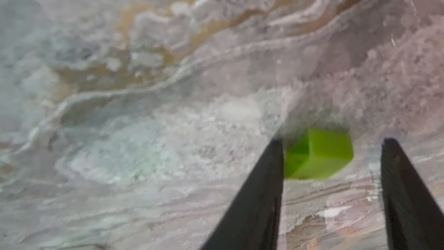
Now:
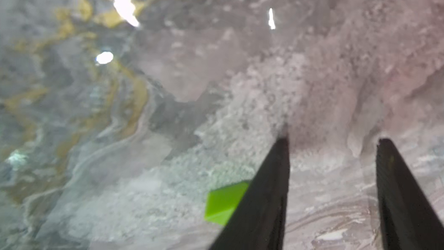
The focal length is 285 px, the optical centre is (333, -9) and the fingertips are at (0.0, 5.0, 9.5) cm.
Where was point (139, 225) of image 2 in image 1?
[168, 166]
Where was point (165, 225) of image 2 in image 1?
[196, 172]
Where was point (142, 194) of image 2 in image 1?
[219, 123]
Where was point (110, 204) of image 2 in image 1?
[170, 129]
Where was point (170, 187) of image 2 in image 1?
[260, 120]
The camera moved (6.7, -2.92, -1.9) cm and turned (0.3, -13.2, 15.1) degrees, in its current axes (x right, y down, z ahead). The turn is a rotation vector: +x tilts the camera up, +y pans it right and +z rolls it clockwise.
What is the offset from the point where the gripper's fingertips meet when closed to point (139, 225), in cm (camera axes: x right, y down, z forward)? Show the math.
Same point in image 1: (168, 166)
Lens distortion: small
Corrected for the turn = (168, 166) rotated by (-0.3, 13.2, -15.1) degrees = (291, 180)
Disparity in x = 291 - 139 = 152 px
Pixels from centre = 291 - 333 = -42 px
Depth = (focal length * move right - pixels from centre * move ahead) / disparity = (285 * 6.7 - (-42) * (-1.9)) / 152 = (1909.5 - 79.8) / 152 = 1829.7 / 152 = 12.0 cm
Right of the camera: about -8.2 cm
Down from the camera: about 9.2 cm
From the fingertips = (right, down, depth) - fingertips = (-8.2, 9.2, 12.0) - (0.0, 5.0, 9.5) = (-8.2, 4.2, 2.5) cm
Between the fingers? no
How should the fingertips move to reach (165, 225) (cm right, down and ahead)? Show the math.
Same point in image 1: (196, 172)
Lens distortion: small
Corrected for the turn = (196, 172) rotated by (-0.3, 13.2, -15.1) degrees = (316, 183)
Disparity in x = 316 - 165 = 151 px
Pixels from centre = 316 - 333 = -17 px
Depth = (focal length * move right - pixels from centre * move ahead) / disparity = (285 * 6.7 - (-17) * (-1.9)) / 151 = (1909.5 - 32.3) / 151 = 1877.2 / 151 = 12.4 cm
Right of the camera: about -7.3 cm
Down from the camera: about 9.5 cm
From the fingertips = (right, down, depth) - fingertips = (-7.3, 9.5, 12.4) - (0.0, 5.0, 9.5) = (-7.3, 4.5, 2.9) cm
Between the fingers? no
